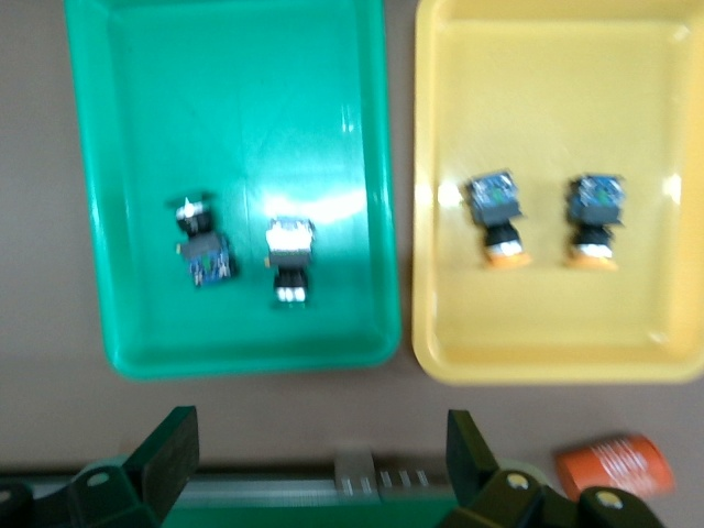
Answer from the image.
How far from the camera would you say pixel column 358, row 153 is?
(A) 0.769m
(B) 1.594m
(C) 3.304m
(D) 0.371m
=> (D)
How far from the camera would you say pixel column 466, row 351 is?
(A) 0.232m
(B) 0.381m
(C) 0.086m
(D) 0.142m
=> (B)
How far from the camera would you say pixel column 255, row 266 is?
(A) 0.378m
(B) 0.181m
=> (A)
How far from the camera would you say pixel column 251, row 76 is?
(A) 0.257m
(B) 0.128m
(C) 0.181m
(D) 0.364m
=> (D)
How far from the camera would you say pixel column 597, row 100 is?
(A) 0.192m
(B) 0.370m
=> (B)
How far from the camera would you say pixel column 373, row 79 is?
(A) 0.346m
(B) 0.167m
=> (A)
